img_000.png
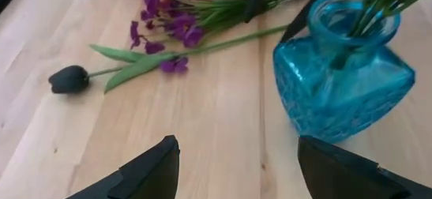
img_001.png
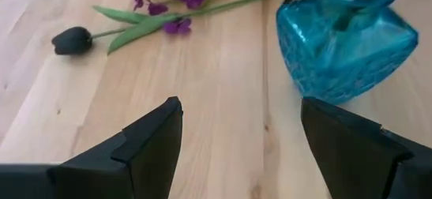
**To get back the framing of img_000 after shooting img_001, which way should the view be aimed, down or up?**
up

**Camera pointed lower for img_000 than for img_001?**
no

